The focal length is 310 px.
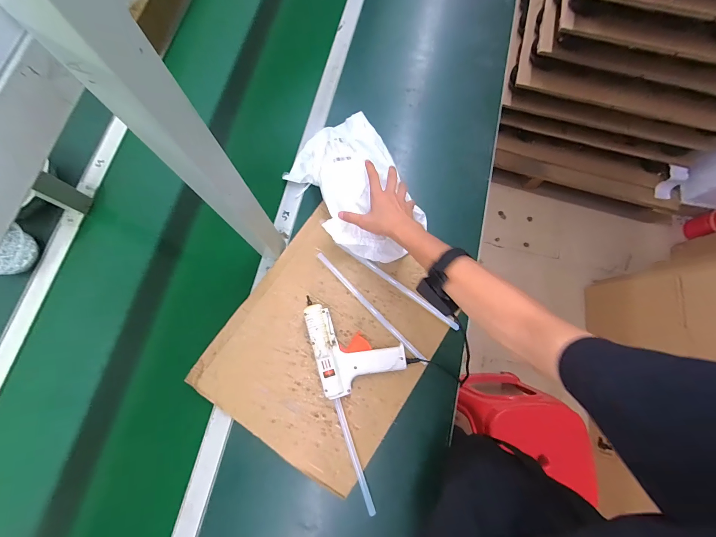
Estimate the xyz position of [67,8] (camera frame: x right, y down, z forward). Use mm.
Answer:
(-157, -140, 169)

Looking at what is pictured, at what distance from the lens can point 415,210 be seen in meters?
0.623

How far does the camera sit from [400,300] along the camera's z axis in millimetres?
628

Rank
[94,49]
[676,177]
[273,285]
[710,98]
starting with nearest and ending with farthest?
[94,49], [273,285], [710,98], [676,177]

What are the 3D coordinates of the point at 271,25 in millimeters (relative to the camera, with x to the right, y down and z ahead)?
(-217, -611, 787)

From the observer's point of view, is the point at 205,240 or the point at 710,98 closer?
the point at 205,240

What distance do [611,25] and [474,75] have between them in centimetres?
56.8

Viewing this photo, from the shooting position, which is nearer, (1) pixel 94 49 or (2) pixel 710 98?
(1) pixel 94 49

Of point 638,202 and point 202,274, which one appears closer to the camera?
point 202,274

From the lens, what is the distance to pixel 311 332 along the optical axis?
57.7 cm

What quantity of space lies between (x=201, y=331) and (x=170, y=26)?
0.807 m

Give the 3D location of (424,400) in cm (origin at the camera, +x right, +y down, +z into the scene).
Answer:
(12.3, 24.6, 58.4)

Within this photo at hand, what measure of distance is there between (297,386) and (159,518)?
60.9 cm

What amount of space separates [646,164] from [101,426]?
75.82 inches

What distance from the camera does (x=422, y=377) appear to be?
1.943 feet

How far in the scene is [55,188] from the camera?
0.615 m

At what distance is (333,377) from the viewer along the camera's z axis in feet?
1.861

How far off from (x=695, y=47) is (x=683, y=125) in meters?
0.314

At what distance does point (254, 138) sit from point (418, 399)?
2.373ft

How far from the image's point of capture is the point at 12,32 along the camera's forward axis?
7.12 inches

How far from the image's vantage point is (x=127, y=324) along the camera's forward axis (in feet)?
2.068

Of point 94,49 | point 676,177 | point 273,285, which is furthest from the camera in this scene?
point 676,177

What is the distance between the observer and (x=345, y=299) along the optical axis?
2.059 feet
